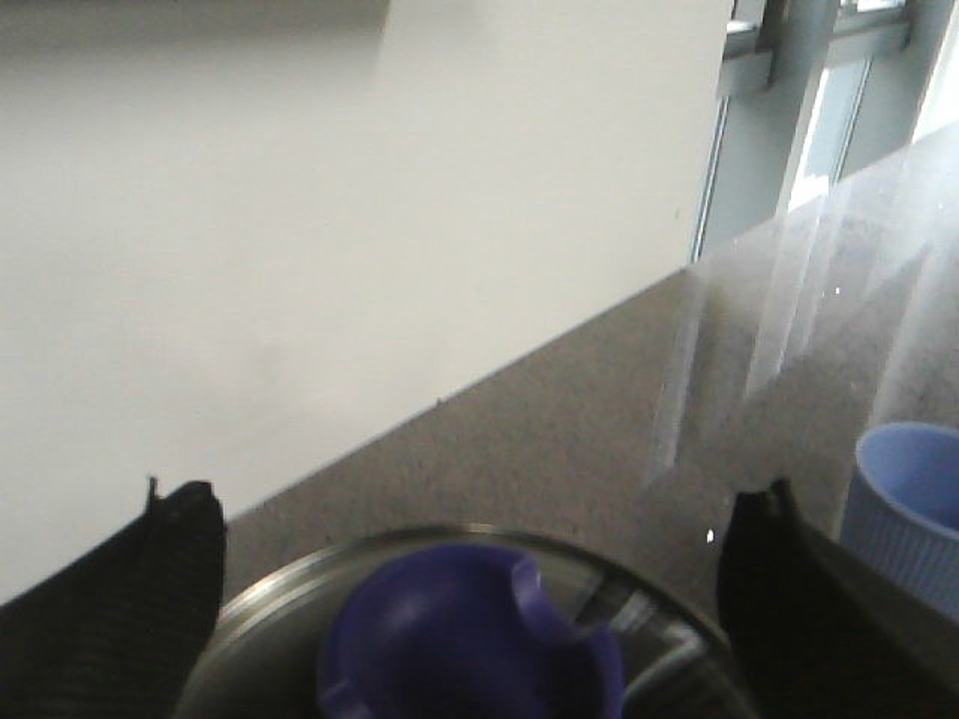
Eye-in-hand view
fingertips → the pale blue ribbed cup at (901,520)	0.299 meters.
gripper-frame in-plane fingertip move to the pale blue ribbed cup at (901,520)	Right 0.194 meters, then down 0.128 meters.
